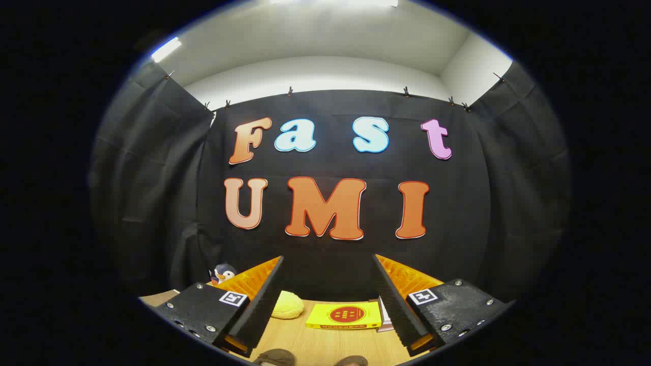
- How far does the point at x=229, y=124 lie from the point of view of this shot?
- 104.5cm.
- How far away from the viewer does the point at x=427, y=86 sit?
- 96.4cm.
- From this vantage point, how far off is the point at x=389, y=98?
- 87.4cm.
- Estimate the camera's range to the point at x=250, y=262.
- 79.6cm.
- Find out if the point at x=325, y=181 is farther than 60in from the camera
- No.
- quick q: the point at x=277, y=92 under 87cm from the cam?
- No.
